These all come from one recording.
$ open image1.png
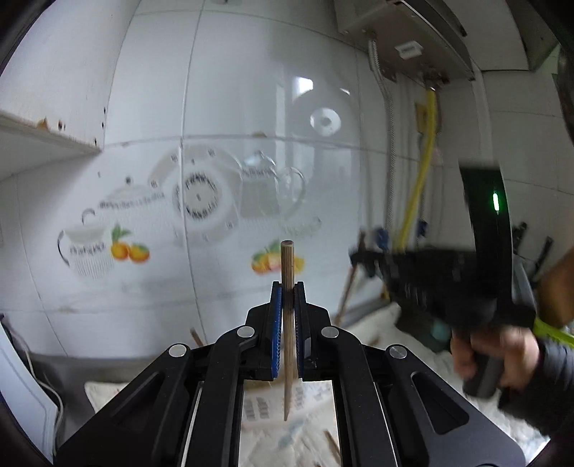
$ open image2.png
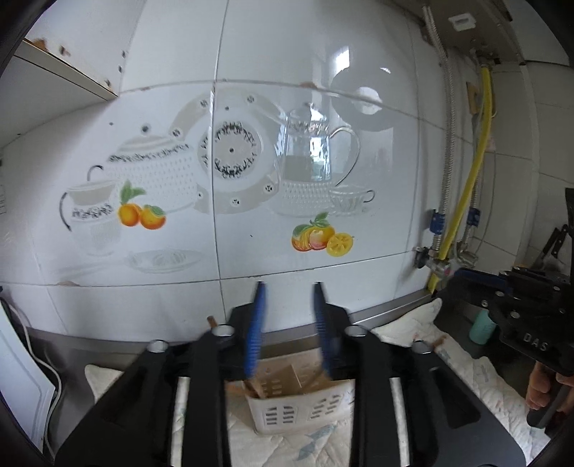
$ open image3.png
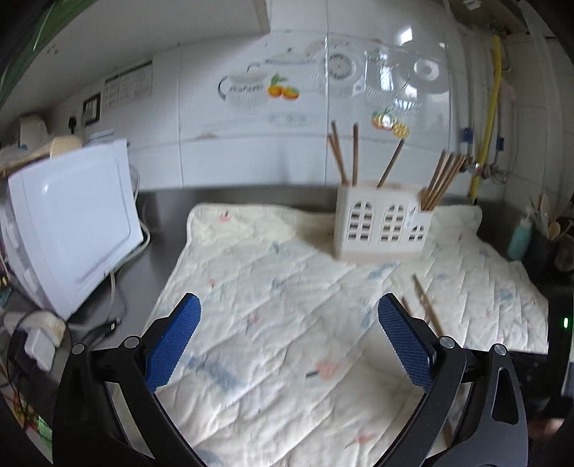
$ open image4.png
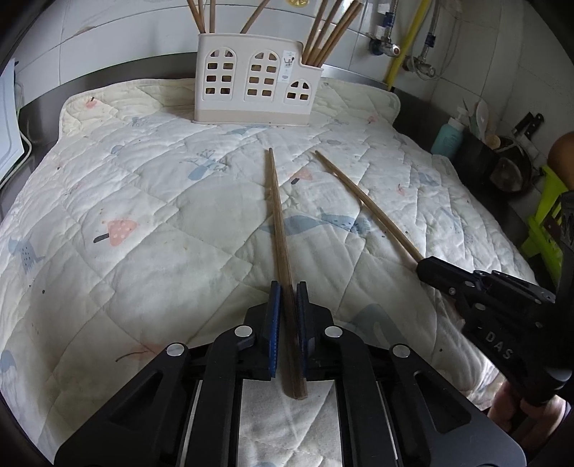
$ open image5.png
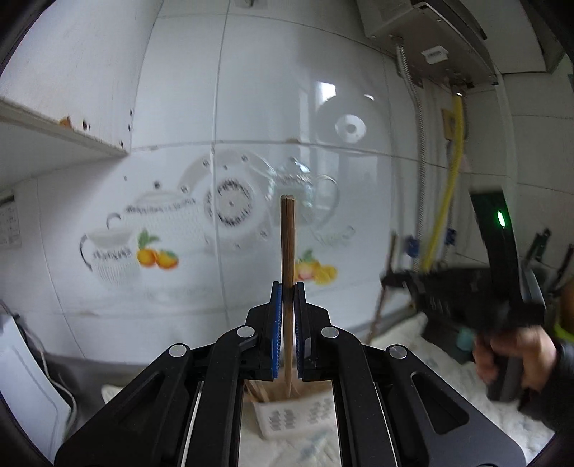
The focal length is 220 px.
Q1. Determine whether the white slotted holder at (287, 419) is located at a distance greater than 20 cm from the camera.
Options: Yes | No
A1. Yes

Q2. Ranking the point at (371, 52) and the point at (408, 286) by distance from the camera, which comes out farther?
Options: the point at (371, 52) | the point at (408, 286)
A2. the point at (371, 52)

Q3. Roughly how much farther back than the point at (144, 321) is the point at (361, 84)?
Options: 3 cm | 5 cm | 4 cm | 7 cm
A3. 5 cm

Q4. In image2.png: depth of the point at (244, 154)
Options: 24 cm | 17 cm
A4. 24 cm

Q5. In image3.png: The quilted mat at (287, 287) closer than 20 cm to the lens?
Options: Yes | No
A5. No

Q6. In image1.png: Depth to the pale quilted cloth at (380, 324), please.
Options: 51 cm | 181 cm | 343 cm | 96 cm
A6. 51 cm

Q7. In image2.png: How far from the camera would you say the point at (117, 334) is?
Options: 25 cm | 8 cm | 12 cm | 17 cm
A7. 25 cm

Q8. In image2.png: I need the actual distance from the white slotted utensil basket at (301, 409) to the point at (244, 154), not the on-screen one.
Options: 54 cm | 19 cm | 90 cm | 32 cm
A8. 32 cm

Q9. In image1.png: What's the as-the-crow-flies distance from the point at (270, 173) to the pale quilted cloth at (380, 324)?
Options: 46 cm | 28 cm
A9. 46 cm

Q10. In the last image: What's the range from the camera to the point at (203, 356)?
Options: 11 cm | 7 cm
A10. 7 cm

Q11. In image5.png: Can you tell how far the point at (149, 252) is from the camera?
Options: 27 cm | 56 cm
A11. 27 cm

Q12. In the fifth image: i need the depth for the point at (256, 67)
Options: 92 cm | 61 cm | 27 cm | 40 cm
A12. 27 cm

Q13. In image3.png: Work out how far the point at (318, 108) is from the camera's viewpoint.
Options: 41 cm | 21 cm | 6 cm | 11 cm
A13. 41 cm

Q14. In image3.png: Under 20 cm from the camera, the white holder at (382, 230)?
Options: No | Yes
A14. No

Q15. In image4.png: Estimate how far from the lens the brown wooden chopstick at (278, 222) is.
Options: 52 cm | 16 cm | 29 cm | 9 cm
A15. 16 cm

